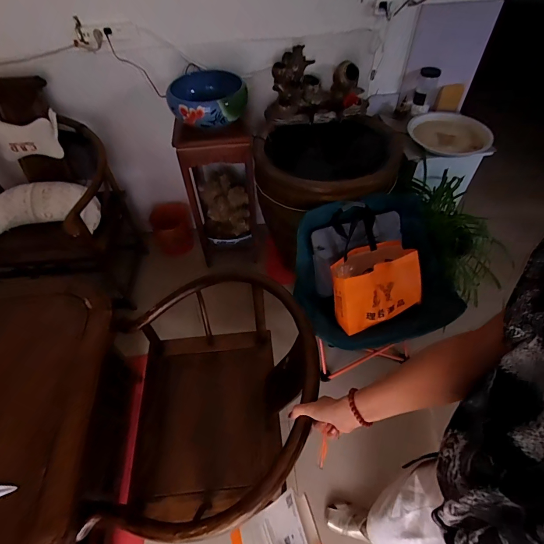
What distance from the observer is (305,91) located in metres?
1.660

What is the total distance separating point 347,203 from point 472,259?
22.24 inches

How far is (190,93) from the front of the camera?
4.884 feet

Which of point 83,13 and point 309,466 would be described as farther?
point 83,13

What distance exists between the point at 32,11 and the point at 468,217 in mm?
1989

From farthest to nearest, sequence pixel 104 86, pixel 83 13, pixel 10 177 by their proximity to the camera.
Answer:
pixel 10 177 > pixel 104 86 > pixel 83 13

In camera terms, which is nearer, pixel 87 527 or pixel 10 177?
pixel 87 527

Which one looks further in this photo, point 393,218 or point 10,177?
point 10,177

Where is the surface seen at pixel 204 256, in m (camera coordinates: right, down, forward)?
(-0.406, -0.096, 2.020)

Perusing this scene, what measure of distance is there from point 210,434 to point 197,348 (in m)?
0.284

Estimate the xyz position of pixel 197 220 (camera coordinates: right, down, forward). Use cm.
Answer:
(-42.2, -29.3, 191.4)

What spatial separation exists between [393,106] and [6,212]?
6.312ft

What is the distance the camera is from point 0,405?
0.816 meters

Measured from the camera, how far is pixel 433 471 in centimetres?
59.0

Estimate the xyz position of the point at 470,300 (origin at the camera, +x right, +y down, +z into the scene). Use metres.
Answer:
(0.833, 0.120, 1.411)

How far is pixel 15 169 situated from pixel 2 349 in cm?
143.7

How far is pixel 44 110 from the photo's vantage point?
1520mm

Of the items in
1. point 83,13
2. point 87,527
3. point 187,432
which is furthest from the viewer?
point 83,13

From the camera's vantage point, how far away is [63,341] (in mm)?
918

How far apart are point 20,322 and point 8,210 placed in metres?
0.893

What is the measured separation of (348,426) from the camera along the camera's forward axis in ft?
1.968

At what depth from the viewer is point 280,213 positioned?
1.527 meters

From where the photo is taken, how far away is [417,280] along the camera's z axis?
1250 mm
